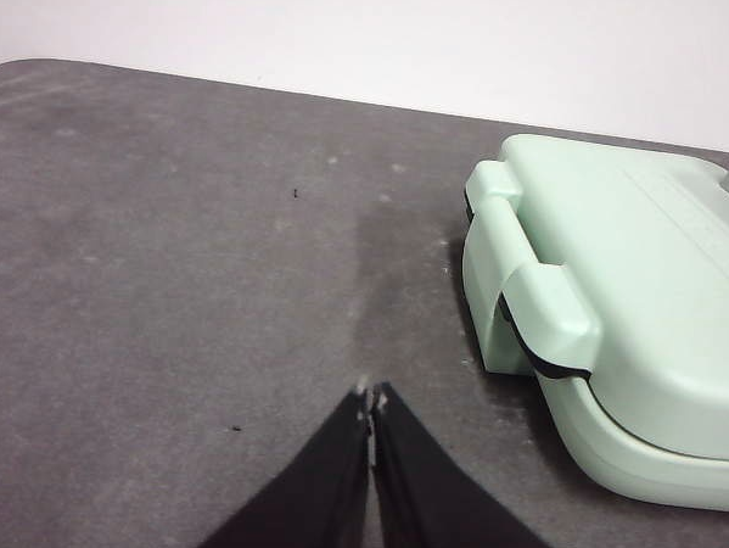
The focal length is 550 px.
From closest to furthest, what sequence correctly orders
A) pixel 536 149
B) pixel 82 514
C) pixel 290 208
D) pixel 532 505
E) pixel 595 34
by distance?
pixel 82 514
pixel 532 505
pixel 536 149
pixel 290 208
pixel 595 34

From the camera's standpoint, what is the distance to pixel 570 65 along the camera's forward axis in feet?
2.229

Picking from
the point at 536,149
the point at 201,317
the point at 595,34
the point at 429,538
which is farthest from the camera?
the point at 595,34

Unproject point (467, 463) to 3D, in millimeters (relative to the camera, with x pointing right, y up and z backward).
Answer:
(47, -86, -253)

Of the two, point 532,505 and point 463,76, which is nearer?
point 532,505

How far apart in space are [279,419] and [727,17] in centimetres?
71.9

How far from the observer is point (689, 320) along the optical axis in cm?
21.5

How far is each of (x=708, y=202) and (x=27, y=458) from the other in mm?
367

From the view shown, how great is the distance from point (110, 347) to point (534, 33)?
0.597 meters

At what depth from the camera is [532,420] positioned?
0.915 feet

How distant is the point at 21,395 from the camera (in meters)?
0.250

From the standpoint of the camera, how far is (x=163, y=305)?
31.4 cm

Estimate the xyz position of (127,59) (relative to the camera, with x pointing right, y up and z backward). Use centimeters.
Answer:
(-27.8, 25.2, -65.3)

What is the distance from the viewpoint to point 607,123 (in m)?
0.722

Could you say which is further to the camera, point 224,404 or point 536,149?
point 536,149

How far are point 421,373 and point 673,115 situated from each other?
62.0 cm

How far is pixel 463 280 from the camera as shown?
37.9 cm

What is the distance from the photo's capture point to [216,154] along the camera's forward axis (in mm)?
494

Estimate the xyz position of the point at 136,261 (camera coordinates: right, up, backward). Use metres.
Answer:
(-0.140, 0.008, -0.344)

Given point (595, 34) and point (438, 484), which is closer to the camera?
point (438, 484)

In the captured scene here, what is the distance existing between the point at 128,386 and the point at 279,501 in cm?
21.0

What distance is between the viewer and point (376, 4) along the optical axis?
2.076ft

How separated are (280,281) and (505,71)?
47.8 cm
